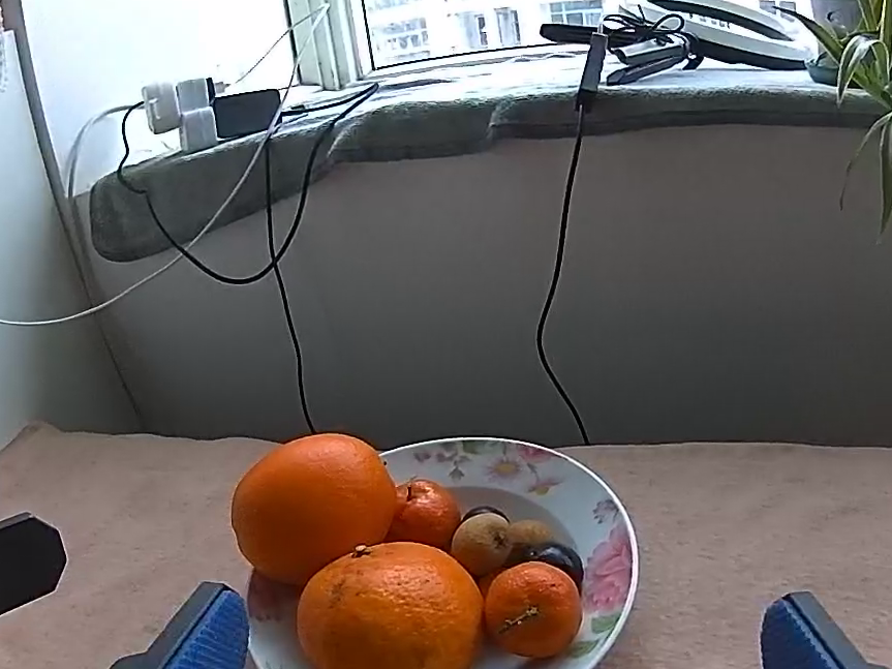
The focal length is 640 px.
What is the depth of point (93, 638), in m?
0.29
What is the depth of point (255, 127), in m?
0.51
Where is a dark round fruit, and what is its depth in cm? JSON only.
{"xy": [561, 556], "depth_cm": 25.9}
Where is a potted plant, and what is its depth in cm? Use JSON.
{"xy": [866, 10], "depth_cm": 26.8}
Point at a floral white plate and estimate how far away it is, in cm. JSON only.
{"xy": [487, 473], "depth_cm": 33.4}
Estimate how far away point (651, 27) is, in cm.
45.4
